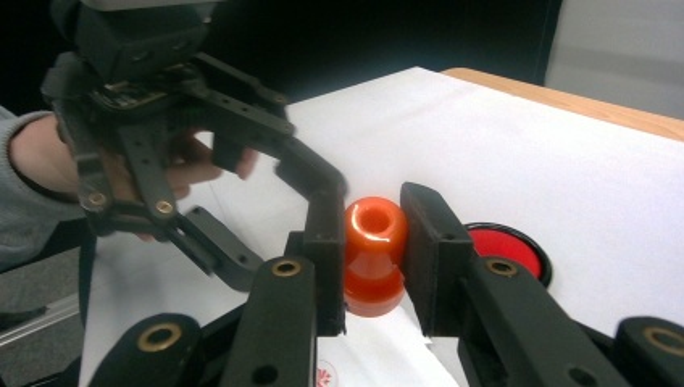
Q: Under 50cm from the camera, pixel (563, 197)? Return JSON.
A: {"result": true}
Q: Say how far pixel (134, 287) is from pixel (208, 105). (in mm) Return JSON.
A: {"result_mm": 165}
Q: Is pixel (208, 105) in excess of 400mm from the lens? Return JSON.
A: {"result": false}
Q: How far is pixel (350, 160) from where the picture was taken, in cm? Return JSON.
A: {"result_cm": 36.7}
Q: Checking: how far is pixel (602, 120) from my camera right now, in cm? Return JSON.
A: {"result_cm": 40.7}
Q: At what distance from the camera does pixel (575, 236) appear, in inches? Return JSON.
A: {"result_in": 9.5}
